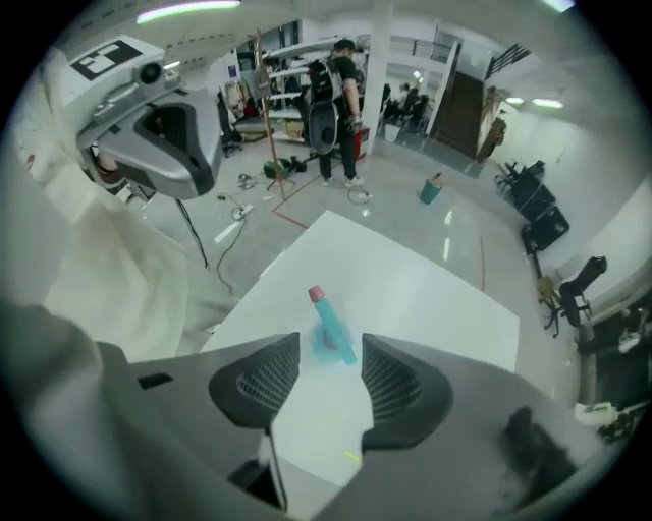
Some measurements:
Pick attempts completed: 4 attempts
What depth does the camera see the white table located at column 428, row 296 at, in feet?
1.3 feet or so.
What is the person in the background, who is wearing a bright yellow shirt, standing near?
The person's shirt is black rather than yellow, and the person is standing near some white shelves.
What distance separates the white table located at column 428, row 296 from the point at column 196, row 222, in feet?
Roughly 8.0 feet.
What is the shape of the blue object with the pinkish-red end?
Long and narrow, like a stick
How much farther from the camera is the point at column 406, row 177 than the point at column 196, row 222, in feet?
That's about 2.1 feet.
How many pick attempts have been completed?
A total of 4 pick attempts have been completed.
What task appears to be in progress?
The gripper appears to be reaching for an object on the white table in order to pick it up.
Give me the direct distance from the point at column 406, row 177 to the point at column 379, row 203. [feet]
Somewhere around 3.3 feet.
